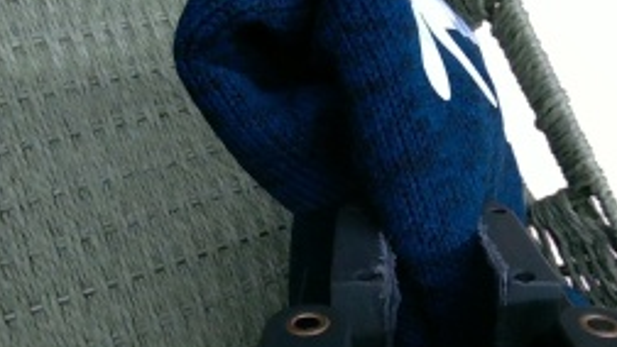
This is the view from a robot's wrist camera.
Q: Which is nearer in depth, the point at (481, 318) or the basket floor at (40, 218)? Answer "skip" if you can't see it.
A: point at (481, 318)
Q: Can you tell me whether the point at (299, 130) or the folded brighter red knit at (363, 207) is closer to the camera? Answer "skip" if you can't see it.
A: skip
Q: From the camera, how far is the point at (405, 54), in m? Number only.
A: 0.09
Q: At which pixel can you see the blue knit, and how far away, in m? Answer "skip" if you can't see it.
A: (370, 98), 0.09 m
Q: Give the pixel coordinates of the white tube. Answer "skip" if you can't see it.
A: skip
